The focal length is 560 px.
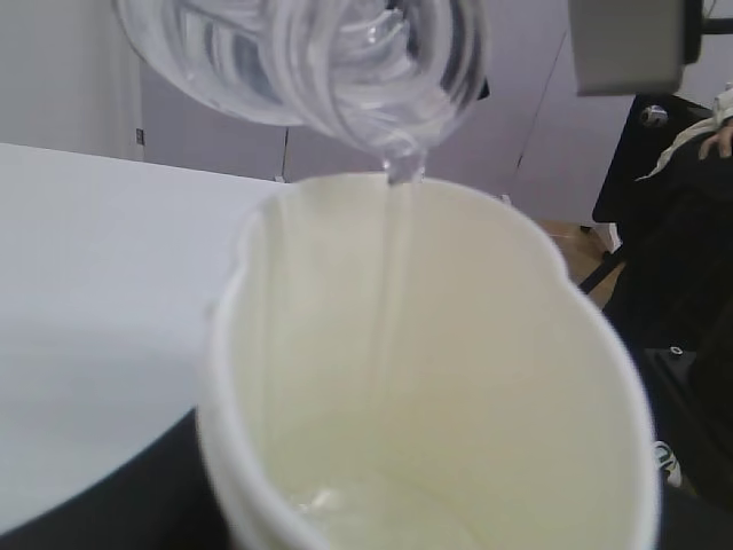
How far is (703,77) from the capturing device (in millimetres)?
1647

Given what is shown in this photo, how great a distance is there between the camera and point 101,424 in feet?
0.838

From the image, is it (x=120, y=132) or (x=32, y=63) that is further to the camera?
(x=120, y=132)

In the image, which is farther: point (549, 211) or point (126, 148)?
point (549, 211)

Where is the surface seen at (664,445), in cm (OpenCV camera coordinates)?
(15.4, 9.8, 29.5)

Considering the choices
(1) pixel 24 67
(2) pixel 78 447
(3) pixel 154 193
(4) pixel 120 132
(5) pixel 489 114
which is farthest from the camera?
(5) pixel 489 114

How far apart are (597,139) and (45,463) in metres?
1.820

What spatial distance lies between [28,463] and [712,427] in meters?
0.305

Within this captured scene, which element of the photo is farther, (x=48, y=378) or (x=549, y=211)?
(x=549, y=211)

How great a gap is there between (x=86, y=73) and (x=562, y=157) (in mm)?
1354

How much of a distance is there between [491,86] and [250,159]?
2.374 ft

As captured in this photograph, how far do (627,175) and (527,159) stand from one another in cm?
53.7

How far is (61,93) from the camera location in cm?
107.0

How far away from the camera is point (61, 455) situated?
239mm

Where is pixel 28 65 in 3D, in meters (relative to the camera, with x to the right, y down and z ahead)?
(-0.562, -0.316, 0.943)

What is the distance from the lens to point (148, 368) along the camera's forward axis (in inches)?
11.36

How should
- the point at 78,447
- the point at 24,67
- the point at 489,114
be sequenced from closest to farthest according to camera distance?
1. the point at 78,447
2. the point at 24,67
3. the point at 489,114

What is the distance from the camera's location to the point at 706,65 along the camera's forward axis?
163.2 centimetres

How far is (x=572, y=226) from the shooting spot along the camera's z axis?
2.023 m

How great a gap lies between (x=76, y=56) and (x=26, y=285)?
95.8 cm

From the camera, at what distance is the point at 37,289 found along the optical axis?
0.324m

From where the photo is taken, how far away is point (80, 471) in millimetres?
234

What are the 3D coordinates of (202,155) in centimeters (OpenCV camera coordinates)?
(-45.5, -28.0, 156.3)
